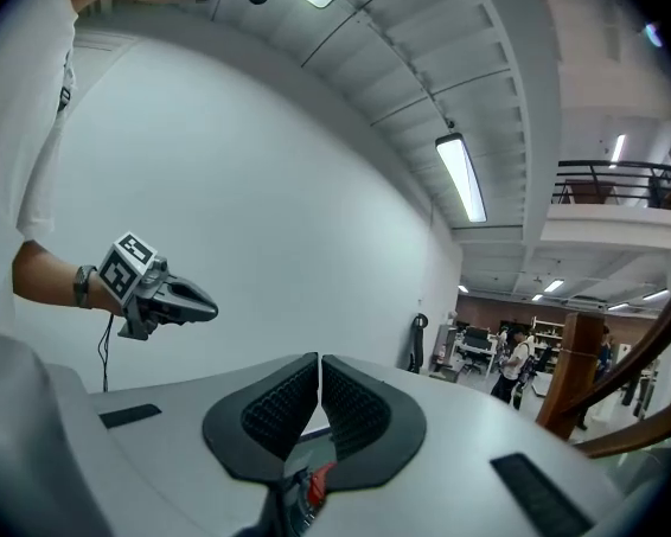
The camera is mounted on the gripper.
<question>Report the depth value at the point at (344, 261).
[A] 301.0 centimetres
[B] 113.6 centimetres
[C] 184.9 centimetres
[D] 490.1 centimetres</question>
<answer>B</answer>
<question>Tell which is farther away: the point at (211, 269) or the point at (357, 100).
[A] the point at (211, 269)
[B] the point at (357, 100)</question>
<answer>B</answer>
<question>How far from the camera would you say the point at (394, 139) is?
[A] 136.3 centimetres
[B] 252.3 centimetres</question>
<answer>A</answer>
<question>Tell me if the point at (394, 333) is farther away than the point at (454, 328).
[A] Yes
[B] No</question>
<answer>B</answer>
<question>Depth estimate for the point at (216, 274), please.
[A] 41.5 centimetres
[B] 106.8 centimetres
[C] 25.9 centimetres
[D] 66.6 centimetres</question>
<answer>D</answer>
<question>Could you tell me how far apart the point at (454, 328) and the point at (211, 269) really are?
[A] 355.1 centimetres
[B] 768.8 centimetres</question>
<answer>A</answer>
